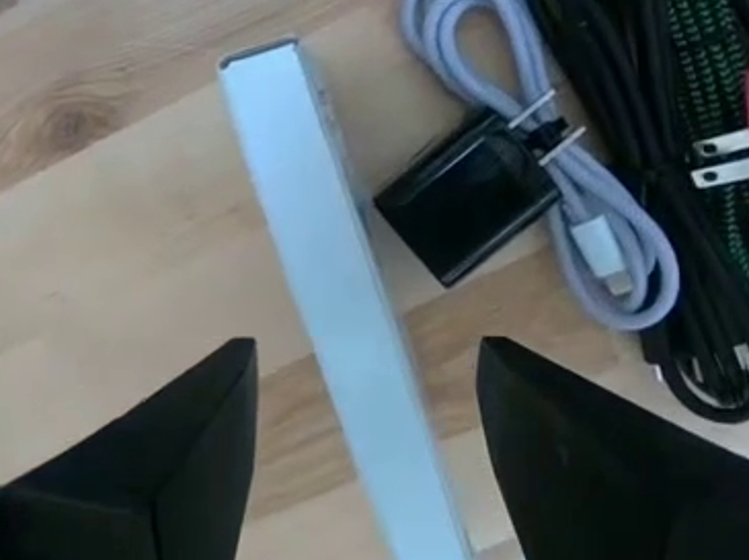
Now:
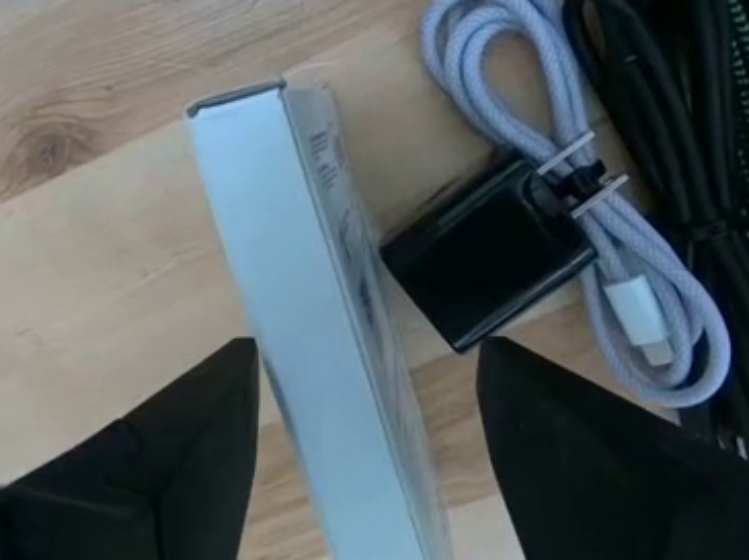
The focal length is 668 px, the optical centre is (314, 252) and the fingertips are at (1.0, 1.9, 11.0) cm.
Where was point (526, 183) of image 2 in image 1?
[498, 137]
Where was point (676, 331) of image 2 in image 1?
[633, 263]
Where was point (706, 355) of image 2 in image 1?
[659, 283]
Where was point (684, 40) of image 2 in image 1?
[628, 7]
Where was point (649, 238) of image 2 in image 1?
[607, 183]
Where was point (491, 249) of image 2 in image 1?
[470, 193]
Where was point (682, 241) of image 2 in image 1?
[635, 183]
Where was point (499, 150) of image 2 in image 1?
[472, 111]
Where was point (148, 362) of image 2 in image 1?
[170, 317]
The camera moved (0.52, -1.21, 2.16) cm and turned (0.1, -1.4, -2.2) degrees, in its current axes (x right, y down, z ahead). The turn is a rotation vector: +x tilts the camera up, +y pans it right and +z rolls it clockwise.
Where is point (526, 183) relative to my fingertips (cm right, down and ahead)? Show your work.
Same point in image 1: (498, 137)
Lens distortion: small
Without the rotation = (498, 137) rotated by (-0.1, 1.4, 2.2) degrees = (520, 145)
Disparity in y = 145 - 183 = -38 px
Pixels from centre = 145 - 252 = -107 px
Depth = (focal length × move down - pixels from centre × move ahead) / disparity = (668 × (-1.21) - (-107) × 2.16) / (-38) = (-808.28 - (-231.12)) / (-38) = -577.16 / (-38) = 15.2 cm
Right of the camera = (x - centre x) × depth / focal length = (526 - 314) × 15.2 / 668 = 4.8 cm
Down from the camera = (y - centre y) × depth / focal length = (183 - 252) × 15.2 / 668 = -1.6 cm
From the fingertips = (right, down, depth) - fingertips = (4.8, -1.6, 15.2) - (1.0, 1.9, 11.0) = (3.8, -3.5, 4.2) cm
If I closed now, would that point be between the fingertips? no
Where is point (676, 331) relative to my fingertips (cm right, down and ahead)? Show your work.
Same point in image 1: (633, 263)
Lens distortion: small
Without the rotation = (633, 263) rotated by (-0.1, 1.4, 2.2) degrees = (653, 277)
Disparity in y = 277 - 331 = -54 px
Pixels from centre = 277 - 252 = 25 px
Depth = (focal length × move down - pixels from centre × move ahead) / disparity = (668 × (-1.21) - 25 × 2.16) / (-54) = (-808.28 - 54) / (-54) = -862.28 / (-54) = 16.0 cm
Right of the camera = (x - centre x) × depth / focal length = (676 - 314) × 16.0 / 668 = 8.7 cm
Down from the camera = (y - centre y) × depth / focal length = (331 - 252) × 16.0 / 668 = 1.9 cm
From the fingertips = (right, down, depth) - fingertips = (8.7, 1.9, 16.0) - (1.0, 1.9, 11.0) = (7.7, 0.0, 5.0) cm
If I closed now, would that point be between the fingertips? no
